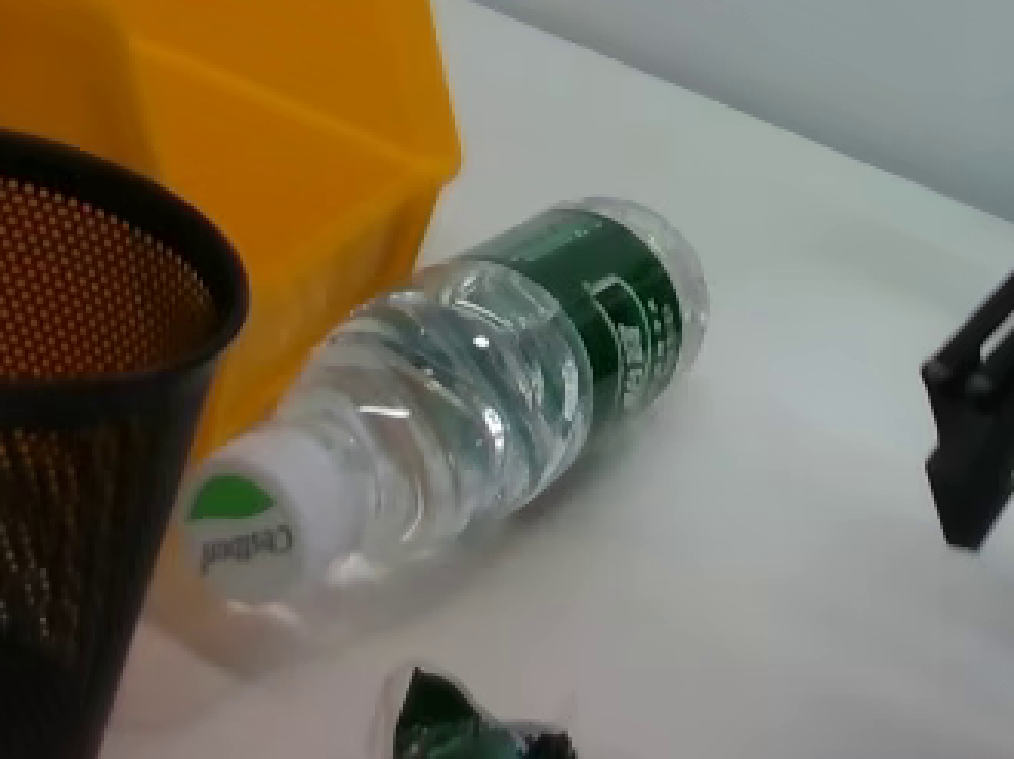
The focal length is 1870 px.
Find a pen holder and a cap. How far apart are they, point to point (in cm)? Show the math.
Pen holder: pixel (13, 311), depth ≈ 33.0 cm
Cap: pixel (271, 511), depth ≈ 36.2 cm
Difference in the image plane ≈ 5.6 cm
Depth difference = 36.2 - 33.0 = 3.2 cm
Total distance = √(difference in the image plane² + depth difference²) = √(5.6² + 3.2²) = 6.4 cm
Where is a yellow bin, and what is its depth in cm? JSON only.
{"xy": [96, 41], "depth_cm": 35.2}
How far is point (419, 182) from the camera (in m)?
0.474
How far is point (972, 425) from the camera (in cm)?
39.1
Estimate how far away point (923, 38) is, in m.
0.811
